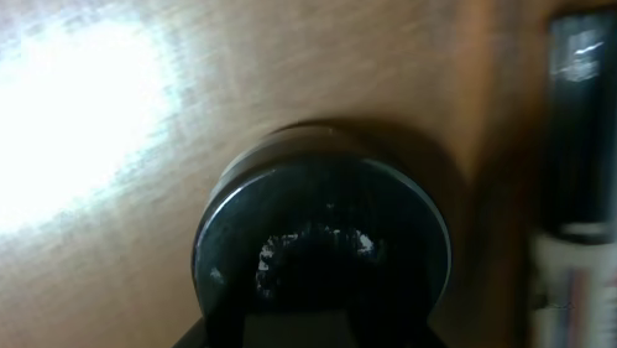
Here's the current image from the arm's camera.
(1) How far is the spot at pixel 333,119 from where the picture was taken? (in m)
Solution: Roughly 0.078 m.
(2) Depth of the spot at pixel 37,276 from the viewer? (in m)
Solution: Roughly 0.093 m.
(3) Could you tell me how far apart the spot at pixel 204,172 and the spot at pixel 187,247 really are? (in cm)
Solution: Roughly 1.9 cm.
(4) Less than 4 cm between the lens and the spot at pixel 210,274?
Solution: No.
